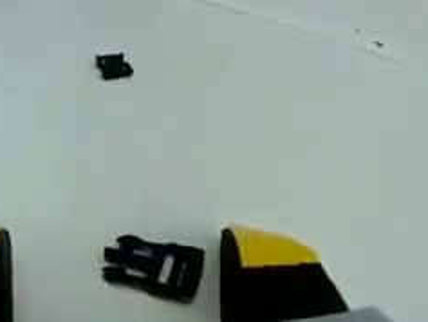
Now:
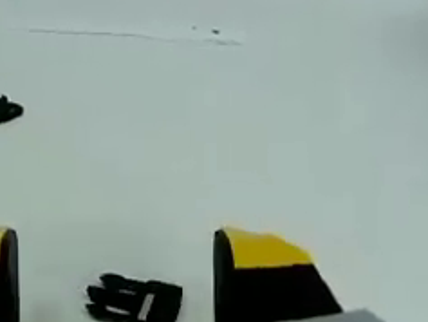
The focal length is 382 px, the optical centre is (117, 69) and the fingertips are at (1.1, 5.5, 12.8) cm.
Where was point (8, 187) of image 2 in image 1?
[89, 141]
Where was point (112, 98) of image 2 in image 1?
[234, 82]
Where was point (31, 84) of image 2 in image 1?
[159, 48]
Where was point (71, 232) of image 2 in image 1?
[129, 198]
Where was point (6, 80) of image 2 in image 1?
[135, 39]
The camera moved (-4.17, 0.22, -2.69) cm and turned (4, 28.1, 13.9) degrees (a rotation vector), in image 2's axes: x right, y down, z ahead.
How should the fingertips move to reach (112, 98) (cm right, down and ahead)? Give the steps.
Same point in image 1: (234, 82)
Lens distortion: small
Corrected for the turn = (234, 82) rotated by (-4, -28.1, -13.9) degrees = (47, 103)
Disparity in x = 47 - 112 = -65 px
Pixels from centre = 47 - 117 = -70 px
Depth = (focal length * move right - pixels from centre * move ahead) / disparity = (382 * (-4.17) - (-70) * (-2.69)) / (-65) = (-1592.94 - 188.3) / (-65) = -1781.24 / (-65) = 27.4 cm
Right of the camera = (x - centre x) * depth / focal length = (112 - 117) * 27.4 / 382 = -0.4 cm
Down from the camera = (y - centre y) * depth / focal length = (98 - 69) * 27.4 / 382 = 2.1 cm
From the fingertips = (right, down, depth) - fingertips = (-0.4, 2.1, 27.4) - (1.1, 5.5, 12.8) = (-1.5, -3.4, 14.6) cm
Would the fingertips close on that exact spot? no
